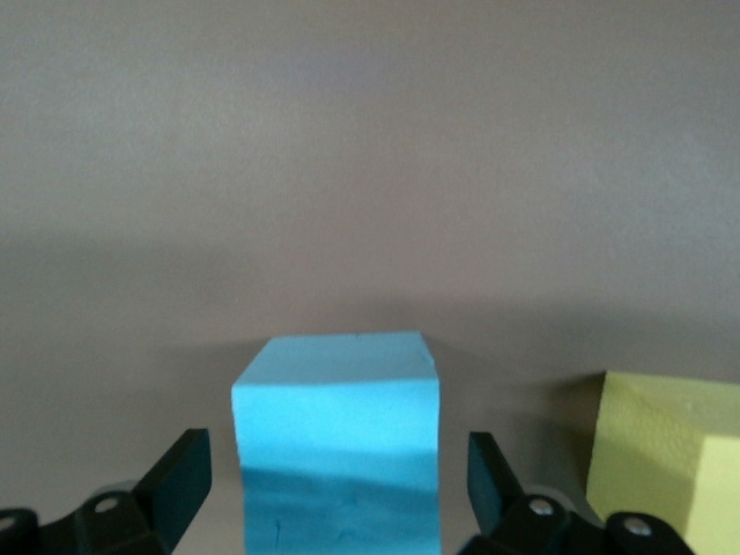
What's the distance from my viewpoint to pixel 545,408?
Answer:
7.6 in
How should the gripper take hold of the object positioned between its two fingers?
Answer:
Close gently on its opposite sides.
At what distance from the camera does the yellow cube located at 671,445 appear?
Answer:
5.9 in
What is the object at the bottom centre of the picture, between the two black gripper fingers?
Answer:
A blue block.
Is pixel 421,357 farther from the camera than pixel 174,427?
Answer:
no
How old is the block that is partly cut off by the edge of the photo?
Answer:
The age of the block cannot be determined from the photo.
